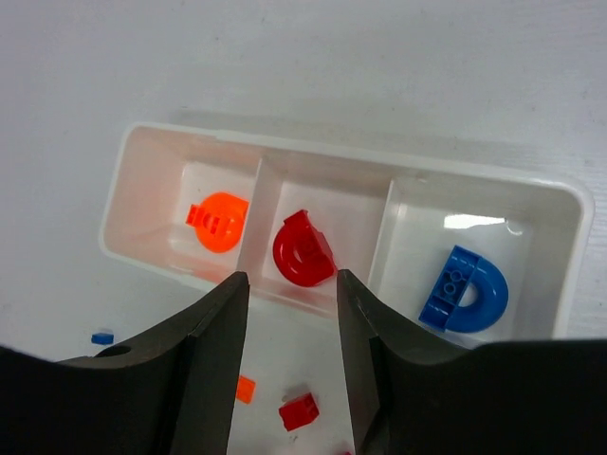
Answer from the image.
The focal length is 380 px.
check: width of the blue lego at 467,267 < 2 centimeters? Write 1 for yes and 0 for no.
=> 0
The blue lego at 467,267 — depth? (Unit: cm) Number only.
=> 21.0
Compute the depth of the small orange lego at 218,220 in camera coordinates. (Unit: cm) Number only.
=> 28.1
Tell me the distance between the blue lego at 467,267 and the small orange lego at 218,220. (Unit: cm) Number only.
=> 17.4
